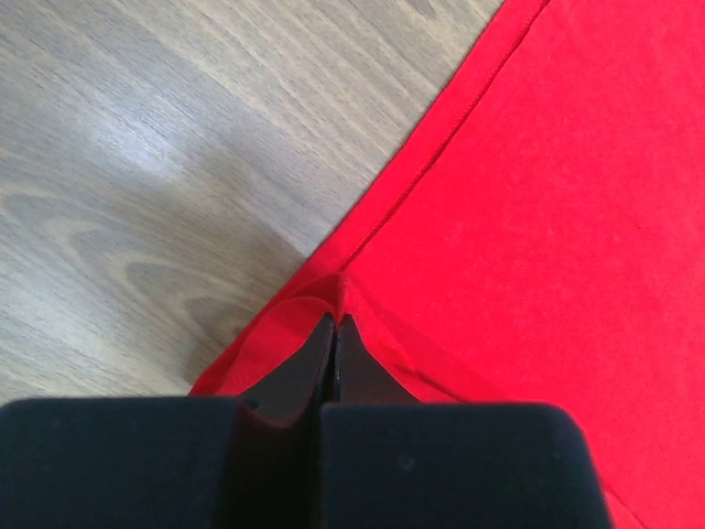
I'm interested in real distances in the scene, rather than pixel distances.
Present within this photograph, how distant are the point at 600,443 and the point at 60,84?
345 millimetres

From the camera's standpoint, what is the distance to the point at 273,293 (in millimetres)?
189

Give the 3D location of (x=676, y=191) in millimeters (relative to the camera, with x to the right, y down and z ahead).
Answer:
(197, -48, 262)

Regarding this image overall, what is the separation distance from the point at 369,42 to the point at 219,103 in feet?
0.226

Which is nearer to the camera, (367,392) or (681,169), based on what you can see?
(367,392)

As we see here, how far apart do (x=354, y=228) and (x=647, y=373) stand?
230 millimetres

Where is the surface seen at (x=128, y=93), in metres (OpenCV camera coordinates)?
(-0.084, -0.065, 0.157)

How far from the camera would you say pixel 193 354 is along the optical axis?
18.2 cm

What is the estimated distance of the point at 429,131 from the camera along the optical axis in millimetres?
200

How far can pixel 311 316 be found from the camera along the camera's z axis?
19.0 centimetres

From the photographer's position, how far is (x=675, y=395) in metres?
0.297

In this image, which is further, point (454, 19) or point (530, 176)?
point (530, 176)

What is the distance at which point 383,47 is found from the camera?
186 mm

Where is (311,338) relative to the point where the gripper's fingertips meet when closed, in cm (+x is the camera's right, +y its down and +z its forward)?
(-0.6, 0.0, -3.1)

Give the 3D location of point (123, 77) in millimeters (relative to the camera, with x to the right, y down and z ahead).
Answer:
(-84, -70, 156)

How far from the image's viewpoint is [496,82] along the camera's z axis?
0.206m

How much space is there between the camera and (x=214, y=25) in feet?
0.533

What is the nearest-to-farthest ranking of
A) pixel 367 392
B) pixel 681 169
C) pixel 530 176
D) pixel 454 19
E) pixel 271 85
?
pixel 367 392
pixel 271 85
pixel 454 19
pixel 530 176
pixel 681 169

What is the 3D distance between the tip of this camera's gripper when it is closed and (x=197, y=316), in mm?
67

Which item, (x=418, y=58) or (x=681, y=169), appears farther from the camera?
(x=681, y=169)

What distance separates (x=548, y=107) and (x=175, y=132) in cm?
17.9

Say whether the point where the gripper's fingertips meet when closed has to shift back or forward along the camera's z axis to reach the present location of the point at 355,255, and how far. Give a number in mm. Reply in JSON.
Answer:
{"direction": "forward", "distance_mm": 50}

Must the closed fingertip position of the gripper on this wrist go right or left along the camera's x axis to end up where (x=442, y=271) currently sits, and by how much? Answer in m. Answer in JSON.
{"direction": "right", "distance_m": 0.050}

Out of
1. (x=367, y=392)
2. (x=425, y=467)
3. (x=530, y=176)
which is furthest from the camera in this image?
(x=530, y=176)

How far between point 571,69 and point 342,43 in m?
0.124

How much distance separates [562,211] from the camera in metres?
0.234

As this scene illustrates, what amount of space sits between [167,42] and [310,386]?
0.143 meters
